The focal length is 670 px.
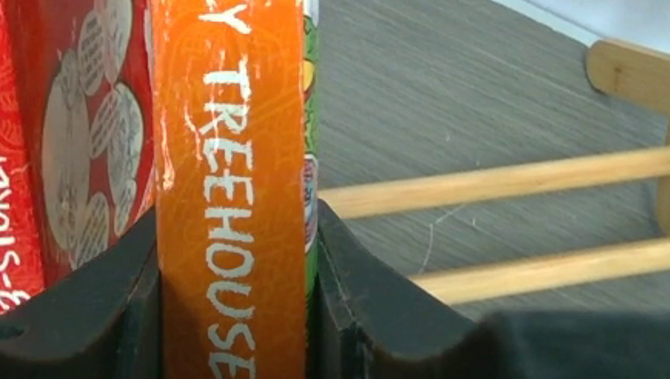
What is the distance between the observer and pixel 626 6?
16.63 inches

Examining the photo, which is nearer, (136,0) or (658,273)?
(136,0)

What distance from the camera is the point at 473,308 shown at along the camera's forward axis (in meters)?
0.347

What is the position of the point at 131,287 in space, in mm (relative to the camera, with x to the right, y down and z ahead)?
(-28, 14, 91)

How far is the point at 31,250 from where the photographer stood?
141 millimetres

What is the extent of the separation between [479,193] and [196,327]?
0.251m

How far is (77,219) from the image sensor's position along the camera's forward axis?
6.64 inches

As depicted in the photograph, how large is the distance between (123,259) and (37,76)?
6.0cm

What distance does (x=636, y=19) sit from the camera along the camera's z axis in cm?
42.4

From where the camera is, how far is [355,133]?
0.373 meters

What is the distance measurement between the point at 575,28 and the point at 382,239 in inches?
7.66

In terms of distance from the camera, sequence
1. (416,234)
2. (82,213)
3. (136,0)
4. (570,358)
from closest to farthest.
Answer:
(570,358)
(82,213)
(136,0)
(416,234)

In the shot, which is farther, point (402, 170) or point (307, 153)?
point (402, 170)

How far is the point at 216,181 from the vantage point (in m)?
0.092

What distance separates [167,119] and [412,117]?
0.991 ft

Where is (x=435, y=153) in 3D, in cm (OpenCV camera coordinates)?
(5.4, -2.1, 37.8)

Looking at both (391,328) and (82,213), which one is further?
(82,213)

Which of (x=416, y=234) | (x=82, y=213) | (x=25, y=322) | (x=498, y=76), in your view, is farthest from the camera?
(x=498, y=76)

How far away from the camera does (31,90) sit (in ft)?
0.440

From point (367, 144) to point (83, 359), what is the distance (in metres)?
0.316

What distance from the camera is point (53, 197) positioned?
0.149 m

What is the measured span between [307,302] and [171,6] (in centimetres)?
4.6

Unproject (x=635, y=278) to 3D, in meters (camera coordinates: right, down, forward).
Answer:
(0.156, 0.045, 0.374)
